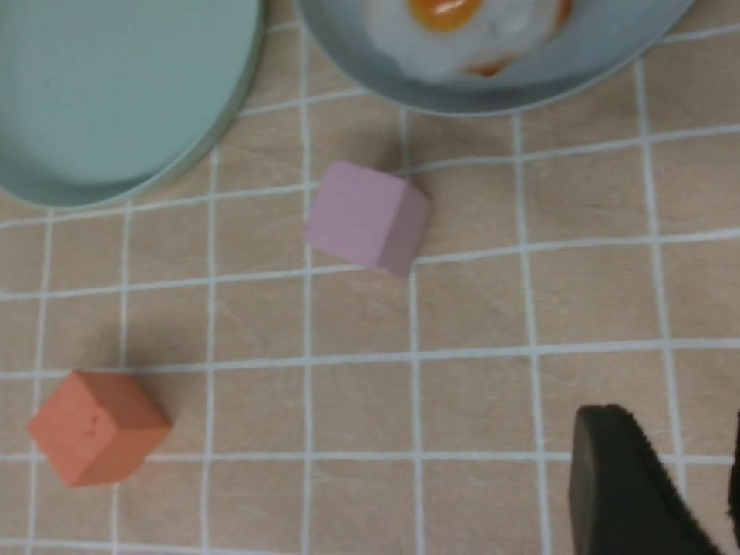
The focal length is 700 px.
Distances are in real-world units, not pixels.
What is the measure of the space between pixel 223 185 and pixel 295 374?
97 millimetres

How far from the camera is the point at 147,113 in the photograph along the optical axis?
1.164 feet

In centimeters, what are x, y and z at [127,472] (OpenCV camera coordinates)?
(-10.9, 8.8, 31.9)

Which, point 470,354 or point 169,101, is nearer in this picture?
point 470,354

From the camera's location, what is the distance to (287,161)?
32.2 centimetres

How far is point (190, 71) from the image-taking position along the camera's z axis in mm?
349

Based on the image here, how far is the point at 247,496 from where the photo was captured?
0.300 metres

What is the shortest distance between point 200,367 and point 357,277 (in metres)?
0.085

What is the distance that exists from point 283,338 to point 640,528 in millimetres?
242

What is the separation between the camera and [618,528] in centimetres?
7.5

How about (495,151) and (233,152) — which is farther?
(233,152)

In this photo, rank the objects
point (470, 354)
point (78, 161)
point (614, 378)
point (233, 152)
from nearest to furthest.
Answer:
point (614, 378) < point (470, 354) < point (233, 152) < point (78, 161)

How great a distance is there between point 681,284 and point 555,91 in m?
0.087

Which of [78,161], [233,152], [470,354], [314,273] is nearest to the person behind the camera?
[470,354]

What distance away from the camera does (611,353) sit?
254 mm

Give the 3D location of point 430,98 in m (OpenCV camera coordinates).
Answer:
(0.025, -0.074, 0.289)

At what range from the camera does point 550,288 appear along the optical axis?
0.877ft

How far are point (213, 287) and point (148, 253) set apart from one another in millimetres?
42

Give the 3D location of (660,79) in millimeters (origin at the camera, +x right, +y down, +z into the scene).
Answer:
(112, -76, 267)

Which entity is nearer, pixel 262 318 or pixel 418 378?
pixel 418 378

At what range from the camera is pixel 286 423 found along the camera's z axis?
0.983 feet

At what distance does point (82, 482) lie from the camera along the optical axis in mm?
298

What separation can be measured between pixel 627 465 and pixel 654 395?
0.175 m
